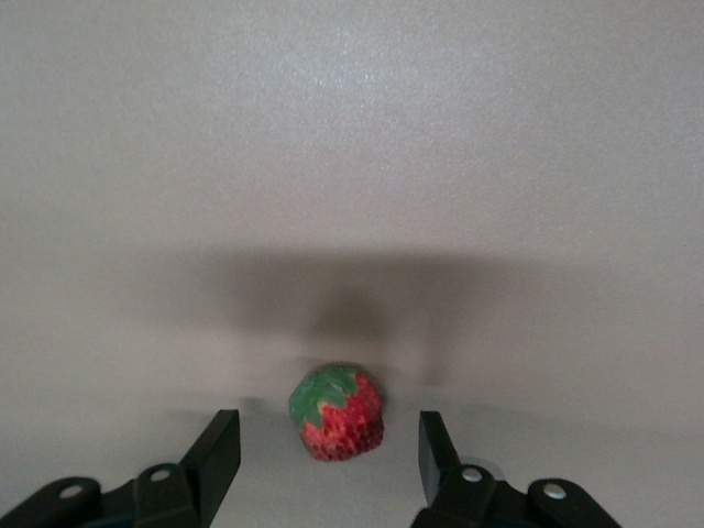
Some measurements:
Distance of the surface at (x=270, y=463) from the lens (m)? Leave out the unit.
0.171
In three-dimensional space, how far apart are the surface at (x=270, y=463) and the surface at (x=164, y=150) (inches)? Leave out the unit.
5.0
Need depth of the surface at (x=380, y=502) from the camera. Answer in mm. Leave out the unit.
173
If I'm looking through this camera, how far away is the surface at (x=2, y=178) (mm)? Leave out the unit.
153
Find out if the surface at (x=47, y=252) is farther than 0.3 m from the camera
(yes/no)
No
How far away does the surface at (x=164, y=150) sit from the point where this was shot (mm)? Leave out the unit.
149
